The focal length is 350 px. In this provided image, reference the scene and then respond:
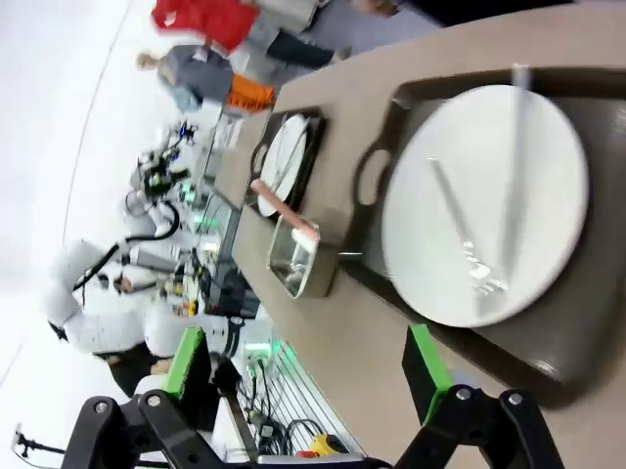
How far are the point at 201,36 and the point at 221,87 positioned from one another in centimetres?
54.9

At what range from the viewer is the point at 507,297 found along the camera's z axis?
0.950 feet

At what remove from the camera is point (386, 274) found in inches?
18.31

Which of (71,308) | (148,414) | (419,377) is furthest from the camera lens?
(71,308)

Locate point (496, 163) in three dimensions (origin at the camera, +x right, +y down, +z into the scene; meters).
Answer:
(0.192, -0.082, 0.334)

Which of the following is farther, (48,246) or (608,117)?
(48,246)

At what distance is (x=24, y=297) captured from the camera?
11.368 feet

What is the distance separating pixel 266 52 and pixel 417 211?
317.6 centimetres

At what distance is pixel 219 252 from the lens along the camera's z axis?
2.021 meters

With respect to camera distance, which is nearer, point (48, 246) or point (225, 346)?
point (225, 346)

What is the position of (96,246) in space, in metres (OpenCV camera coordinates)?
(-0.665, 0.017, 0.939)

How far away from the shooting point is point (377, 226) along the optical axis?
0.507 meters

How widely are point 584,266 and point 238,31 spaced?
3.212m

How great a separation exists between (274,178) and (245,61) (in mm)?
4289

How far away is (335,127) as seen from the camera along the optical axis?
696mm

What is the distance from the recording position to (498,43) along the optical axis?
35.0cm

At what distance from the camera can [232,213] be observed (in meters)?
2.062

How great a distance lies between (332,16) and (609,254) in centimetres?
402.4

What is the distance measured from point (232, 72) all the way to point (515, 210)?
3.342 metres

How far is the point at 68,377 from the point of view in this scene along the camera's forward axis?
10.315 feet

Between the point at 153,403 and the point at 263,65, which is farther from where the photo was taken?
the point at 263,65

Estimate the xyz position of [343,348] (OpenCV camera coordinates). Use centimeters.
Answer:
(4.4, 16.1, 51.4)

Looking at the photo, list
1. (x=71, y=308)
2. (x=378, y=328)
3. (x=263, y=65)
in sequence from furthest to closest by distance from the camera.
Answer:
(x=263, y=65) → (x=71, y=308) → (x=378, y=328)
